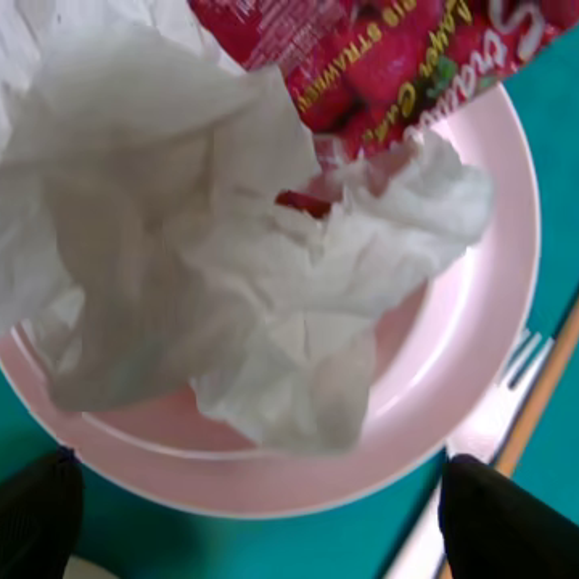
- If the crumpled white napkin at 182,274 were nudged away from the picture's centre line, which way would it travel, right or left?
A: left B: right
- A
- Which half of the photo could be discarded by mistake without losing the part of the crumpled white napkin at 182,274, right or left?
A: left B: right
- B
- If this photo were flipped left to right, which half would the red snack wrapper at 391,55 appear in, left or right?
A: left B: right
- A
